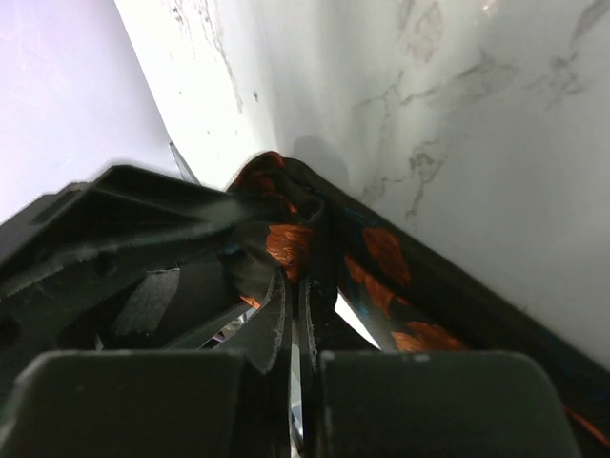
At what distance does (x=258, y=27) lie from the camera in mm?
142

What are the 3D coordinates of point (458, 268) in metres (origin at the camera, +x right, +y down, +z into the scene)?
(0.040, 0.010, 0.096)

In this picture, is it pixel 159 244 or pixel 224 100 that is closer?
pixel 159 244

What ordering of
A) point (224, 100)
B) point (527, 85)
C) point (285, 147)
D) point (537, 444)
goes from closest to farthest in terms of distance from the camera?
1. point (537, 444)
2. point (527, 85)
3. point (285, 147)
4. point (224, 100)

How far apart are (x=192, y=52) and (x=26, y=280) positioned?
0.206m

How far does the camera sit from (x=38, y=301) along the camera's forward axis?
10.8 centimetres

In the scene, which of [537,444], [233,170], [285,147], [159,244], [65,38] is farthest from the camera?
[65,38]

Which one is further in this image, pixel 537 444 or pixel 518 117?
pixel 518 117

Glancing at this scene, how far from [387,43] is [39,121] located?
759mm

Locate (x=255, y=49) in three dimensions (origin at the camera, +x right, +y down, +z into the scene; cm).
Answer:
(-2.0, -7.5, 15.5)

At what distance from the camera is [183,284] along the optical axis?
18.9 cm

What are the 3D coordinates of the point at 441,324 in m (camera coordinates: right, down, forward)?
(0.039, 0.027, 0.105)

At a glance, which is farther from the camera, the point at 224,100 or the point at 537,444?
the point at 224,100

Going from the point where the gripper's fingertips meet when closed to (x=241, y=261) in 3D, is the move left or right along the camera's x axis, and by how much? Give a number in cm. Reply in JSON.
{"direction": "left", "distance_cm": 2.4}

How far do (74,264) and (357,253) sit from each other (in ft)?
0.304

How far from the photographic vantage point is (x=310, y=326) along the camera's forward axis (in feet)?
0.299

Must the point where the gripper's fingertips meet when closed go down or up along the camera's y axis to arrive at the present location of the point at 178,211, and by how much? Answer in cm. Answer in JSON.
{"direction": "up", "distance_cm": 2.8}

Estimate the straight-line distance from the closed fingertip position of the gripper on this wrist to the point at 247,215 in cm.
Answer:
3.4

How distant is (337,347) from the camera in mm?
77

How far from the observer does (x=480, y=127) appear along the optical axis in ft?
0.235

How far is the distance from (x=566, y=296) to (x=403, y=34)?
6.2 centimetres

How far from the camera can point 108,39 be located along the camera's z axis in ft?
2.090

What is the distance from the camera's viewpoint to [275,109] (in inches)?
6.42

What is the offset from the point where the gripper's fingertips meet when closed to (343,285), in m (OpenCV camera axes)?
(0.018, 0.002, 0.002)

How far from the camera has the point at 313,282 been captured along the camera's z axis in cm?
13.0

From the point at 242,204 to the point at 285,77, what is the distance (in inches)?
2.11

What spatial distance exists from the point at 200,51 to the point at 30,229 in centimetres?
16.6
